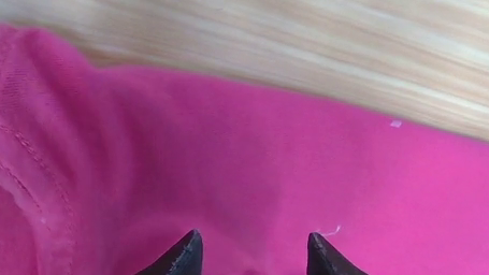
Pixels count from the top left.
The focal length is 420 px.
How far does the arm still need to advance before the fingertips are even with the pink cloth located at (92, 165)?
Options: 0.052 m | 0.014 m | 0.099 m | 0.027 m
0.014 m
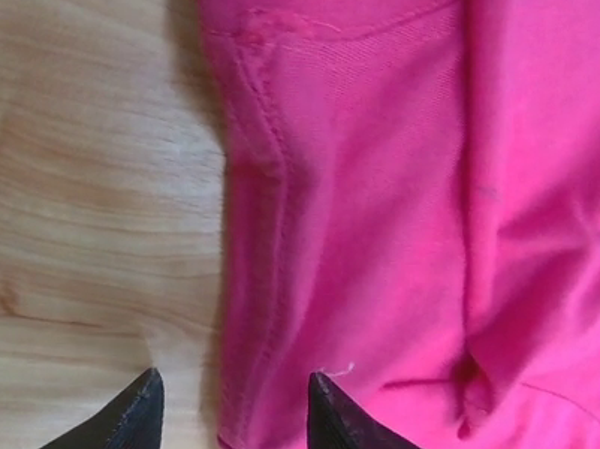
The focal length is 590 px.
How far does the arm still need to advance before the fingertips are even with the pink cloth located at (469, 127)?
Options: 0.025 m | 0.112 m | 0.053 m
0.053 m
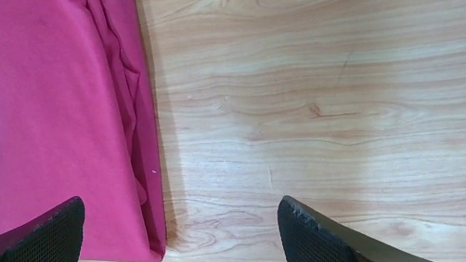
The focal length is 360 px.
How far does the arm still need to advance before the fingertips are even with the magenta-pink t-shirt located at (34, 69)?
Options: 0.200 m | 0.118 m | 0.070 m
0.118 m
